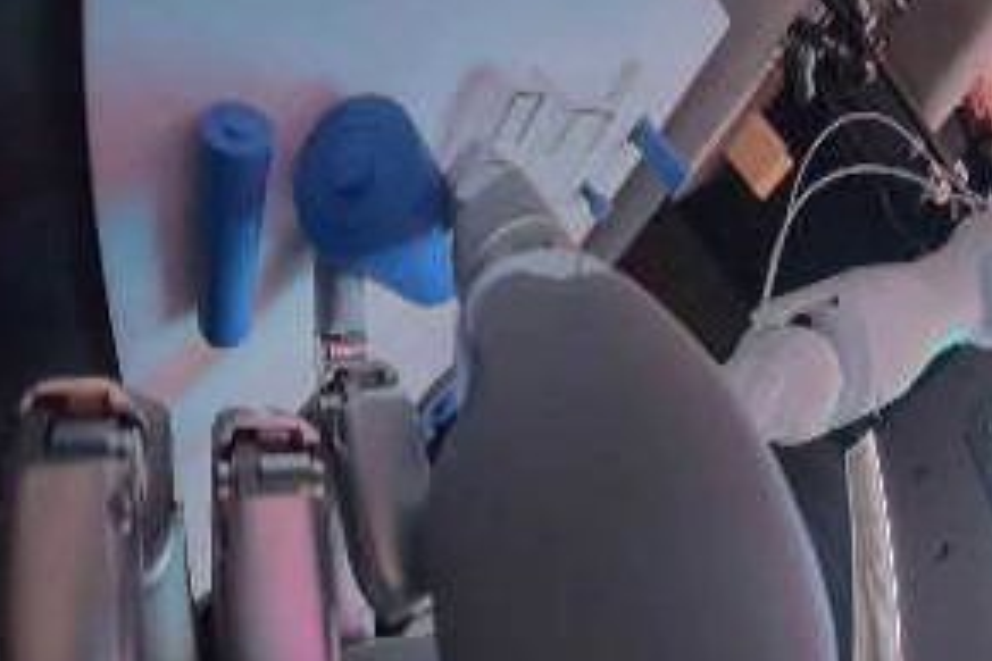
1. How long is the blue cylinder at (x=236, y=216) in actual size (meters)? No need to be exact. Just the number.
0.05
